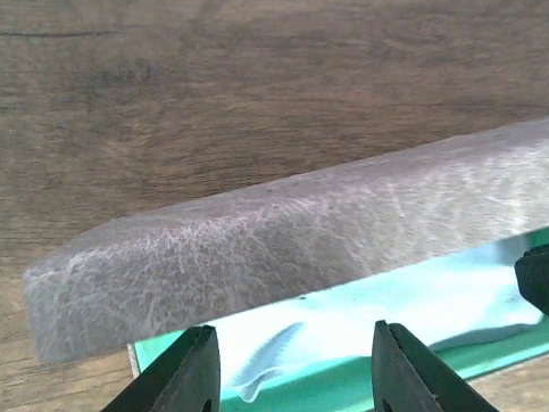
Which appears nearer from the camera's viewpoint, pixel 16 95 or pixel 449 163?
pixel 449 163

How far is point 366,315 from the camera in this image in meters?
0.161

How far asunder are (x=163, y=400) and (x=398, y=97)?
0.469ft

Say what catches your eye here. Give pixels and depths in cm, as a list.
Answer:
- green tray [340, 390]: 15.4 cm
- light blue cloth [404, 304]: 16.2 cm

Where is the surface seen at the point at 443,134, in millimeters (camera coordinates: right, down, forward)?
(67, -28, 172)

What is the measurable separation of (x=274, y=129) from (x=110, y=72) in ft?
0.206

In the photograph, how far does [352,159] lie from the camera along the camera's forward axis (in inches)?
6.65

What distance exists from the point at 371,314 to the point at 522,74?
116 mm

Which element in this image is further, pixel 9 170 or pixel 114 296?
pixel 9 170

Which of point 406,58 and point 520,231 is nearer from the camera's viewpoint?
point 520,231

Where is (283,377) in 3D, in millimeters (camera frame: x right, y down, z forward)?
(3, 60, 159)

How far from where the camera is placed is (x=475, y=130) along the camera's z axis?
0.568 ft

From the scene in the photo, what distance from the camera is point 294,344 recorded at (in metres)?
0.155

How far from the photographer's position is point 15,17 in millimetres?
160

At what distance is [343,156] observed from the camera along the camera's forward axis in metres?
0.169

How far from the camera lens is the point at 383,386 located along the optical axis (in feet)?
0.287

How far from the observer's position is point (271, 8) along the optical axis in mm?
168

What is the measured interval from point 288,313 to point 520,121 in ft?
0.396
